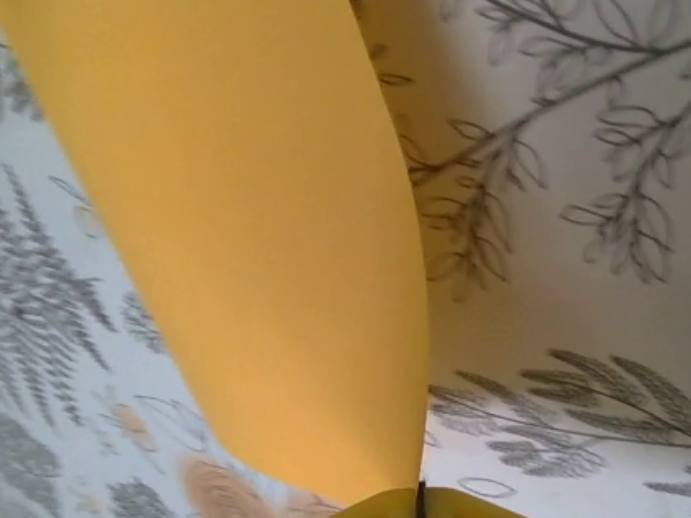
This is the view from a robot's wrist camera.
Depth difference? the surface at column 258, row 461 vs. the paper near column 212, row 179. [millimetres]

36 mm

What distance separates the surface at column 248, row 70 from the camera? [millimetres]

102 mm

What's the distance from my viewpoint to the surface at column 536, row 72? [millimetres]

78 mm

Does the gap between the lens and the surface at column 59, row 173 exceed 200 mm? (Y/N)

N

